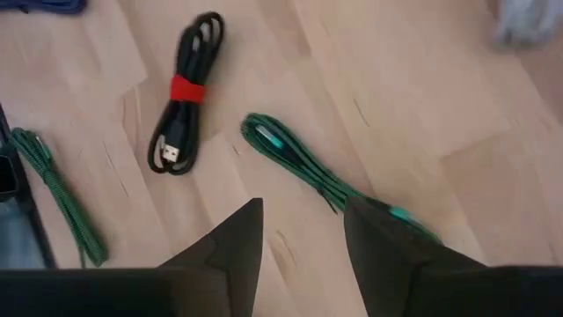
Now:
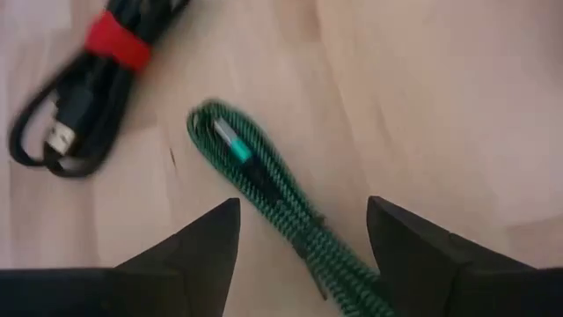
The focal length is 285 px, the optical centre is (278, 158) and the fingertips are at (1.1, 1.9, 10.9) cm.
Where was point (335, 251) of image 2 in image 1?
[341, 189]
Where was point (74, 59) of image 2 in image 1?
[167, 107]
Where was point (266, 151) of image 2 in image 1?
[291, 140]
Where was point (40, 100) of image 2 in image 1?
[158, 136]
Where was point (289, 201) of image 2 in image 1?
[310, 165]
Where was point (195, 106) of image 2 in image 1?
[243, 120]
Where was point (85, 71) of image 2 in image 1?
[176, 113]
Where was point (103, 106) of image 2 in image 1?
[188, 130]
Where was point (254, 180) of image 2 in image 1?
[287, 157]
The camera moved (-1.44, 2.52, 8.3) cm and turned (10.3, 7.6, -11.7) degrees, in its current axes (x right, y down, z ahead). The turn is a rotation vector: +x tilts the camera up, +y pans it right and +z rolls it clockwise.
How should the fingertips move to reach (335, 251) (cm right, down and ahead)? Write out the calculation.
In image 1: (341, 189)
Lens distortion: small
With the camera's turn undone = (341, 189) rotated by (-10.3, -7.6, 11.7) degrees = (291, 250)
Disparity in x = 291 − 335 = -44 px
Pixels from centre = 291 − 278 = 13 px
Depth = (focal length × move right − pixels from centre × move ahead) ÷ disparity = (285 × (-1.44) − 13 × 8.3) ÷ (-44) = (-410.4 − 107.9) ÷ (-44) = -518.3 ÷ (-44) = 11.8 cm
Right of the camera = (x − centre x) × depth ÷ focal length = (335 − 278) × 11.8 ÷ 285 = 2.4 cm
Down from the camera = (y − centre y) × depth ÷ focal length = (251 − 158) × 11.8 ÷ 285 = 3.9 cm
Offset = (right, down, depth) − fingertips = (2.4, 3.9, 11.8) − (1.1, 1.9, 10.9) = (1.3, 2.0, 0.9) cm
Is that point where the fingertips would close? no
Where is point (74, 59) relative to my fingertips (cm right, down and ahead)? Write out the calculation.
In image 1: (167, 107)
Lens distortion: small
With the camera's turn undone = (167, 107) rotated by (-10.3, -7.6, 11.7) degrees = (132, 131)
Disparity in y = 131 − 59 = 72 px
Pixels from centre = 131 − 158 = -27 px
Depth = (focal length × move down − pixels from centre × move ahead) ÷ disparity = (285 × 2.52 − (-27) × 8.3) ÷ 72 = (718.2 − (-224.1)) ÷ 72 = 942.3 ÷ 72 = 13.1 cm
Right of the camera = (x − centre x) × depth ÷ focal length = (74 − 278) × 13.1 ÷ 285 = -9.4 cm
Down from the camera = (y − centre y) × depth ÷ focal length = (59 − 158) × 13.1 ÷ 285 = -4.6 cm
Offset = (right, down, depth) − fingertips = (-9.4, -4.6, 13.1) − (1.1, 1.9, 10.9) = (-10.5, -6.5, 2.2) cm
Is that point where the fingertips would close? no
